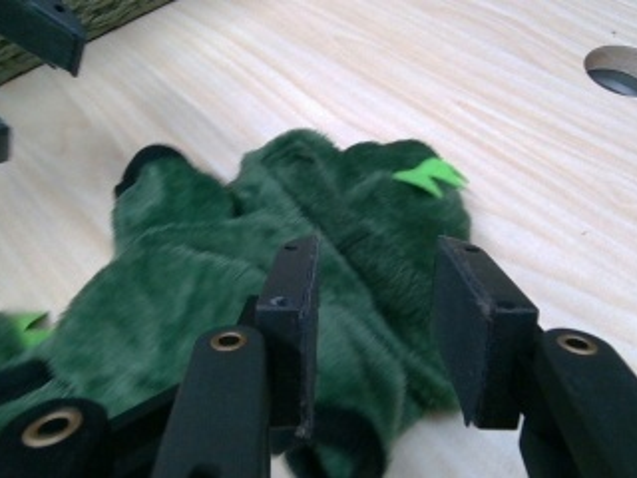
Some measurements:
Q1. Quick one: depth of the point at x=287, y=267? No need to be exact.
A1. 9cm.

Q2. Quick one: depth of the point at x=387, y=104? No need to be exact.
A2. 26cm.

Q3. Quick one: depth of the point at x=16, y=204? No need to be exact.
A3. 24cm.

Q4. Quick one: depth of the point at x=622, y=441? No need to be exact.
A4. 5cm.

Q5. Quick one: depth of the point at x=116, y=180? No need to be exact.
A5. 24cm.

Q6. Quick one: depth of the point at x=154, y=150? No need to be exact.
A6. 19cm.

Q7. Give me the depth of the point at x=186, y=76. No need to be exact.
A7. 29cm.

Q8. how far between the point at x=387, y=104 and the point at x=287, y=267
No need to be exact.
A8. 20cm.

